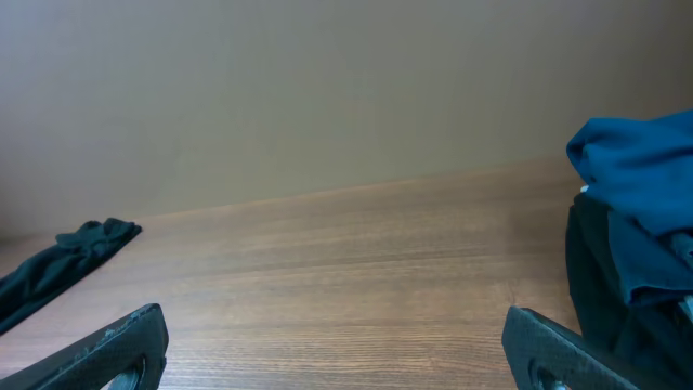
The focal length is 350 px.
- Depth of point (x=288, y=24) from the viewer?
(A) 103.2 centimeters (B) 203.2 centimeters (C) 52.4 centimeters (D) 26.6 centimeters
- (C)
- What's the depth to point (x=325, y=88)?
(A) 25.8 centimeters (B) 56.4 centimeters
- (B)
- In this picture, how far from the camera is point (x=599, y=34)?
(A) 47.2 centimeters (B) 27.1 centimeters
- (A)
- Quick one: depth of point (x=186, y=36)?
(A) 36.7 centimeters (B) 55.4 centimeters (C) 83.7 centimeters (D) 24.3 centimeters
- (B)
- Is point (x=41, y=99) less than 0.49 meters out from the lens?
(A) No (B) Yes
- (A)
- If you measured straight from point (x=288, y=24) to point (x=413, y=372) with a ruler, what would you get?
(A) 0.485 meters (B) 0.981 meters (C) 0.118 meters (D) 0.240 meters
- (A)
